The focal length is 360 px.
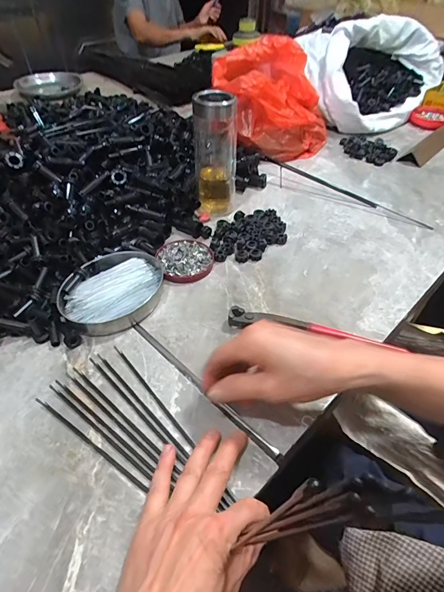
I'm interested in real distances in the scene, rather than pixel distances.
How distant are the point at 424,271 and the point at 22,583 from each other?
549 mm

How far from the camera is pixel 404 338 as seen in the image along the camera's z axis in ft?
2.098

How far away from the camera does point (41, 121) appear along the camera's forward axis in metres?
0.727

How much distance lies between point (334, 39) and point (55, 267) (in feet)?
2.560

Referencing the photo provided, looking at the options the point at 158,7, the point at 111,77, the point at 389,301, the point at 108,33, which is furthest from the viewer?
the point at 108,33

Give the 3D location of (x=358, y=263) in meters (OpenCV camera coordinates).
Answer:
(0.196, -0.047, 0.523)

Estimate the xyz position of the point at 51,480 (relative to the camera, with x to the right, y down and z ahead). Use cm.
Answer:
(-14.8, 16.0, 31.5)

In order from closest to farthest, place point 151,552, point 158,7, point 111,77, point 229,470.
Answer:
point 151,552 → point 229,470 → point 111,77 → point 158,7

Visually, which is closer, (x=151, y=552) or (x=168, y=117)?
(x=151, y=552)

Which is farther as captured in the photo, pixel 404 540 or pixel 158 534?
pixel 404 540

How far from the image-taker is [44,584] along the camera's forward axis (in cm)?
26.5

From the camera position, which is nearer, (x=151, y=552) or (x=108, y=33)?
(x=151, y=552)

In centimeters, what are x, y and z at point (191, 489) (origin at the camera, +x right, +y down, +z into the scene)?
(-2.4, 15.2, 28.8)

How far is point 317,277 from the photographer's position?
50.1 centimetres

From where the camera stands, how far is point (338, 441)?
62.6 centimetres

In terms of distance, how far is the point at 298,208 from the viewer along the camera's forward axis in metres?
0.624

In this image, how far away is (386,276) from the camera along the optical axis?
49.8 cm

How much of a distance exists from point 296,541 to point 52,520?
763 mm

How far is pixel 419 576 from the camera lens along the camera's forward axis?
0.446m

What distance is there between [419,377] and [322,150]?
607 mm

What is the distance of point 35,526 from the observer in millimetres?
291

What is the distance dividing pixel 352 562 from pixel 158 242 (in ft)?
1.737

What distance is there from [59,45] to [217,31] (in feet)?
2.649
